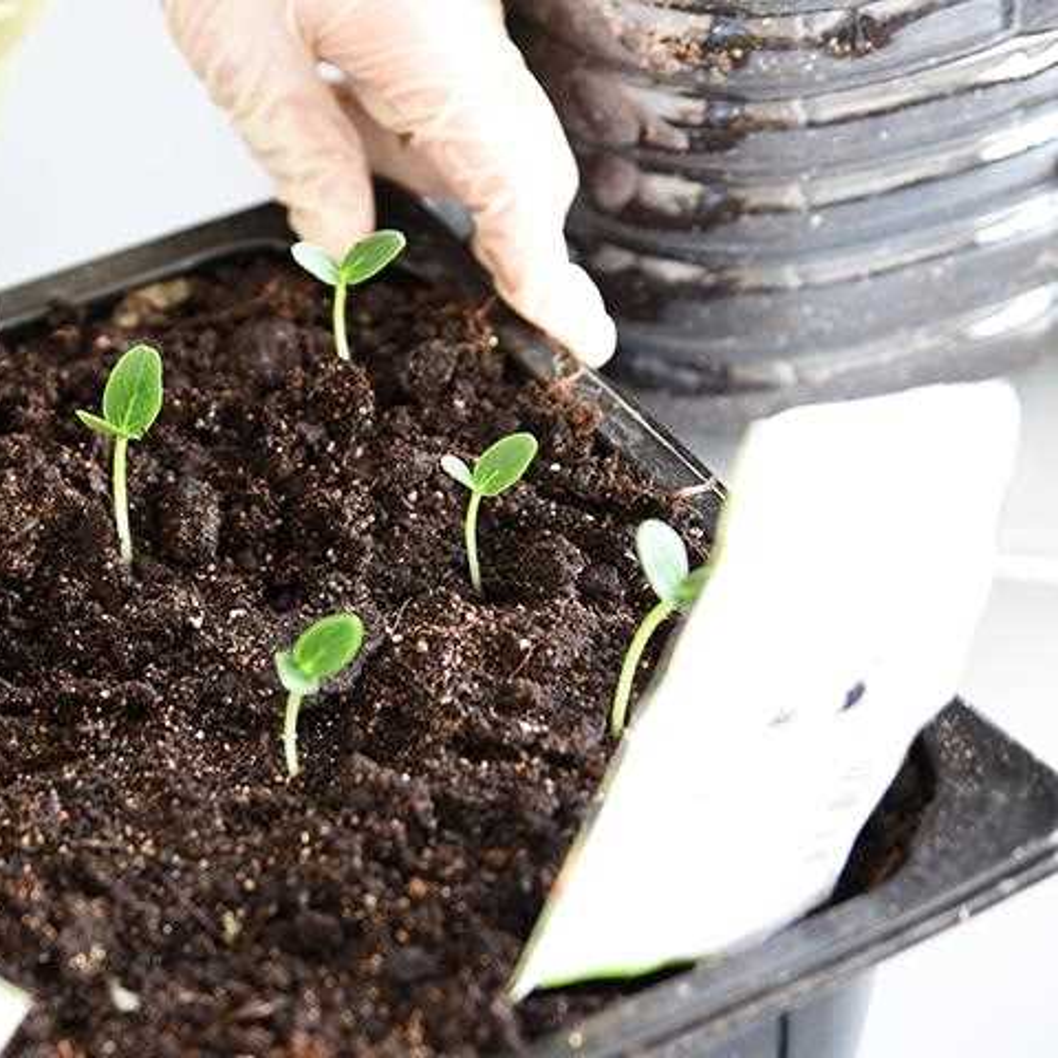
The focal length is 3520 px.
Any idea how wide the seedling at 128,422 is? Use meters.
0.019 m

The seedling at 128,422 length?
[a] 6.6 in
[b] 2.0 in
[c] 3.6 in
[b] 2.0 in

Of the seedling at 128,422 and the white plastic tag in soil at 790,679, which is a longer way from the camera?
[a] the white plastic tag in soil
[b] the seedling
[b] the seedling

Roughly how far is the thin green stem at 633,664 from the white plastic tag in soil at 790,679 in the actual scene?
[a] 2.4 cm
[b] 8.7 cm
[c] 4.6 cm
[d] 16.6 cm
[b] 8.7 cm

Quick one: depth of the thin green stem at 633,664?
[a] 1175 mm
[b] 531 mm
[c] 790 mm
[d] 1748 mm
[c] 790 mm

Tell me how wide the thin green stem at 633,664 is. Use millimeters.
3 mm

